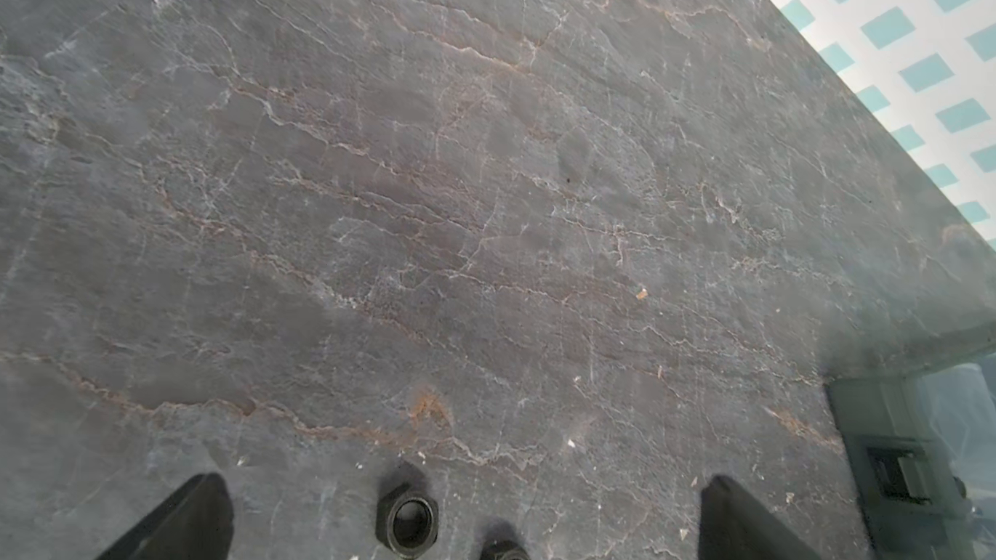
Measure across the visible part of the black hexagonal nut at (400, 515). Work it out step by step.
Real span ≈ 2.5 cm
Opposite edges: (381, 498), (433, 543)
Span in pixels = √((433 - 381)² + (543 - 498)²) = 69 px
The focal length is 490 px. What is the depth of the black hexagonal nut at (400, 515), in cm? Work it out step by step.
Depth = focal length × real span / span in pixels = 490 × 2.5 / 69 = 17.8 cm
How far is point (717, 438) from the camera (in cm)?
27.0
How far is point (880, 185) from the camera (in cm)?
44.0
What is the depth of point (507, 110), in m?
0.269
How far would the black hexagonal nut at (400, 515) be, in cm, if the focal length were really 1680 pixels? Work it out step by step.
Depth = focal length × real span / span in pixels = 1680 × 2.5 / 69 = 60.9 cm
